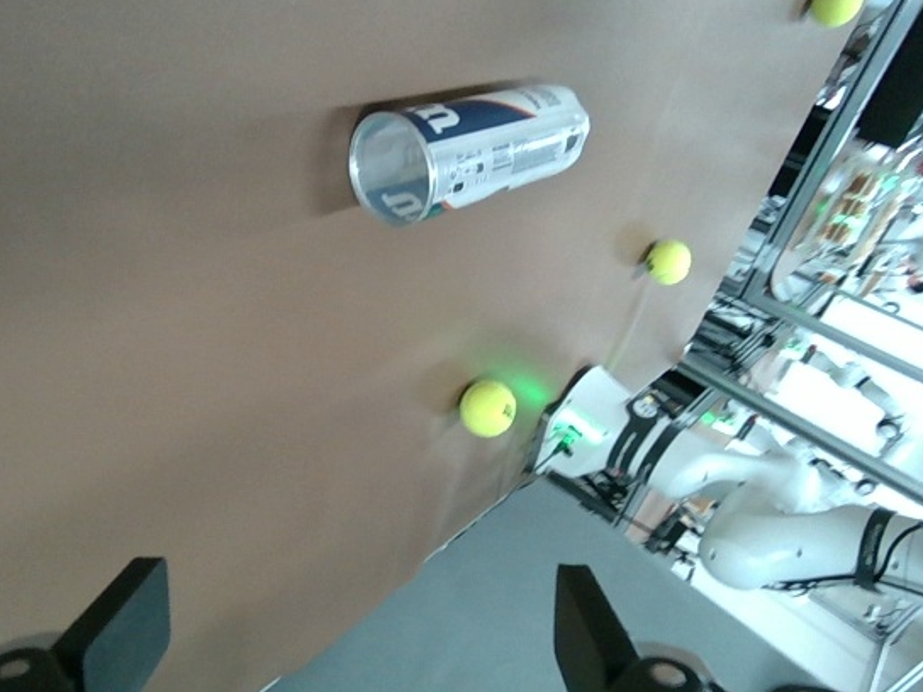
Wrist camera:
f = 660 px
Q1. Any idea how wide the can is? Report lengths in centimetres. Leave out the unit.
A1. 6.7

